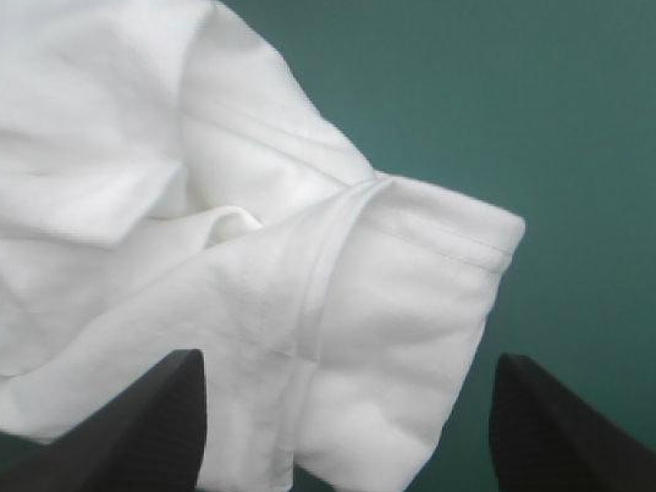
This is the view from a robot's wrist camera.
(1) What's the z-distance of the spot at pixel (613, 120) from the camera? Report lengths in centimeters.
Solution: 23.1 cm
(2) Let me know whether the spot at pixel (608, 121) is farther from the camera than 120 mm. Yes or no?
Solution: yes
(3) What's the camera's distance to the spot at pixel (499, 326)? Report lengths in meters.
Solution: 0.233 m
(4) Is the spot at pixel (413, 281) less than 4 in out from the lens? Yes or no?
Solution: no
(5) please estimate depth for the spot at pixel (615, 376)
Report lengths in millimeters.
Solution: 231 mm
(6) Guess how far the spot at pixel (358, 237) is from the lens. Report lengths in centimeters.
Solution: 20.3 cm
